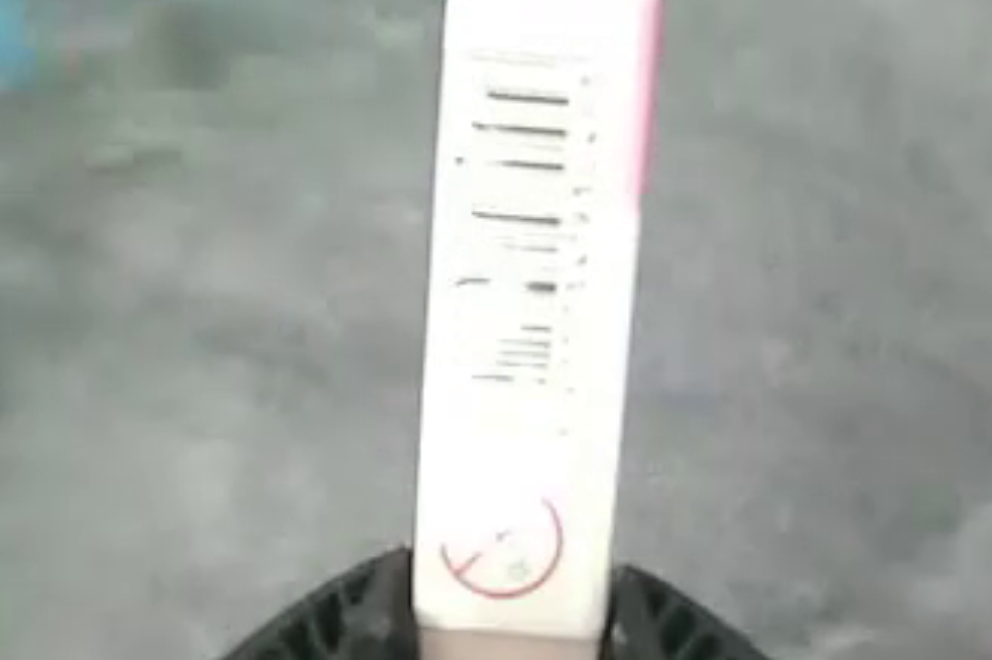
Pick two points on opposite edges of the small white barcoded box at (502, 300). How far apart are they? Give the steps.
True size ≈ 1.8 cm
Endpoints: (430, 294), (629, 312)
Size in pixels = sqrt((629 - 430)^2 + (312 - 294)^2) = 200 px
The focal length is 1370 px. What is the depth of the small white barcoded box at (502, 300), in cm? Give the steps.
Depth = focal length * true size / size in pixels = 1370 * 1.8 / 200 = 12.3 cm
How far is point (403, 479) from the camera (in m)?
0.243
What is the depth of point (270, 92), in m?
0.246
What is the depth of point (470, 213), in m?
0.120
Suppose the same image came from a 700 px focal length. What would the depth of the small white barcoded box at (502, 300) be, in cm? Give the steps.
Depth = focal length * true size / size in pixels = 700 * 1.8 / 200 = 6.3 cm
